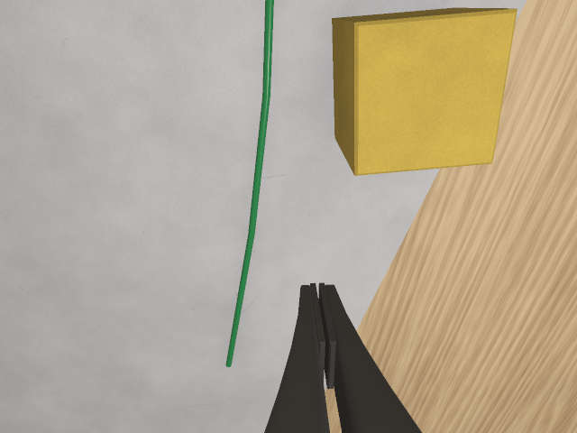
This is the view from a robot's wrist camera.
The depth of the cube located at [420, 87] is six inches.
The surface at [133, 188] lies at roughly nine inches from the camera.
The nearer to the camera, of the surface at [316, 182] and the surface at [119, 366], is the surface at [316, 182].
